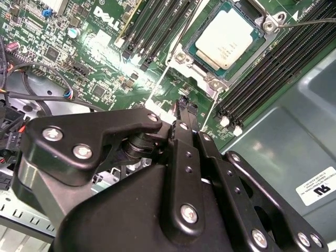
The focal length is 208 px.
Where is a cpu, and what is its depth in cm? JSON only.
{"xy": [228, 39], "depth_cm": 19.2}
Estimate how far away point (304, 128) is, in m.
0.181
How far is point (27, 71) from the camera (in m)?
0.219
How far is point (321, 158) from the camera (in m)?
0.154
